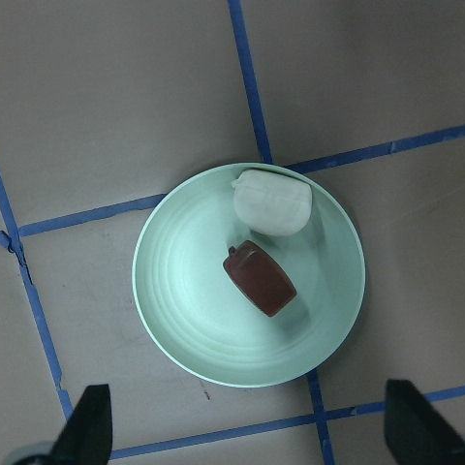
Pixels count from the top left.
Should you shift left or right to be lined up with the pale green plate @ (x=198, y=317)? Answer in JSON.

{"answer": "left"}

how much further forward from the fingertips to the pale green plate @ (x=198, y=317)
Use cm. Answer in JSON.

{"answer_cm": 25.1}

